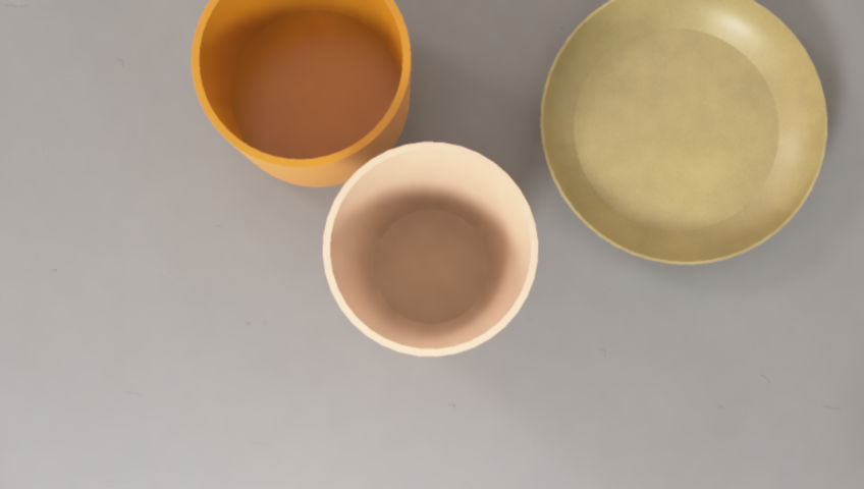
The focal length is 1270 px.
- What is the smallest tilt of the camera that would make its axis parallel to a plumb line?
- 5 deg.
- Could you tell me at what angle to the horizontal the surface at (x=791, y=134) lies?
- 33 deg.
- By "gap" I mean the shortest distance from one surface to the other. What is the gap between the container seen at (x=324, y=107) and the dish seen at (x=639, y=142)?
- 6.6 cm.
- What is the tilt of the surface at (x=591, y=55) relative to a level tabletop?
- 33 deg.
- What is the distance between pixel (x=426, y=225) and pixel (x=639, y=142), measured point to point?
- 11.7 cm.
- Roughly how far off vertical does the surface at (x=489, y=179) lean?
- 8 deg.
